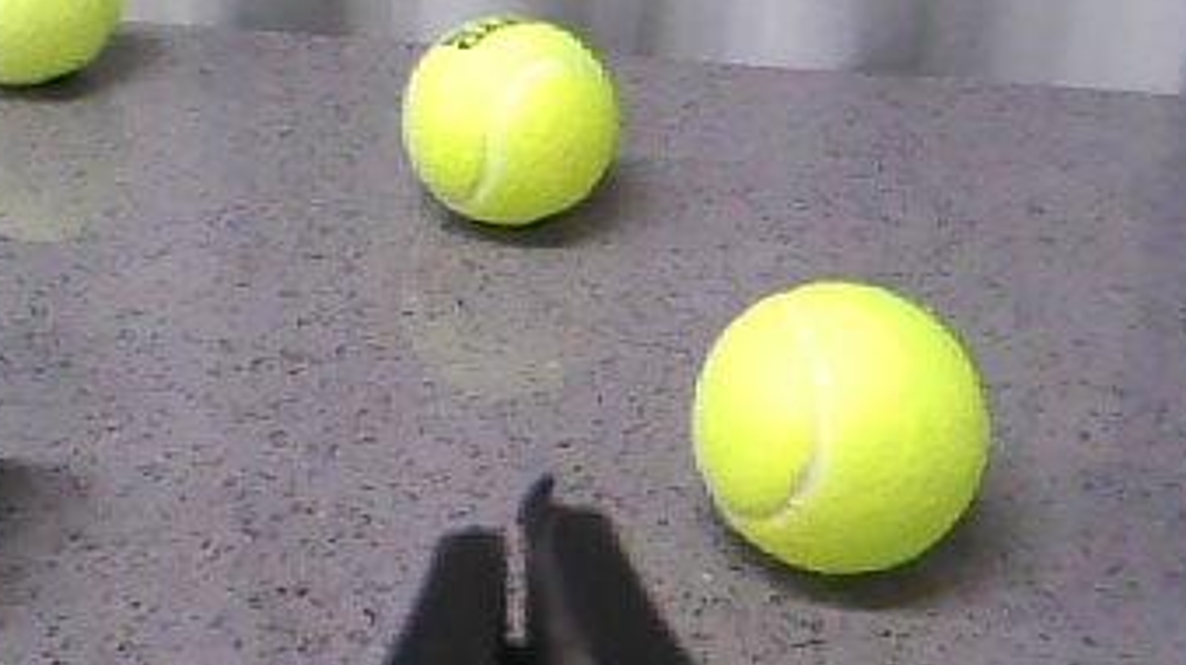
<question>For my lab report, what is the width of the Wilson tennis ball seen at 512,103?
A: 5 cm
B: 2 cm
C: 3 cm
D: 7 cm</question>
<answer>D: 7 cm</answer>
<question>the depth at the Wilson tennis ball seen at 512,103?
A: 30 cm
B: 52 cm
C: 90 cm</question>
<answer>B: 52 cm</answer>
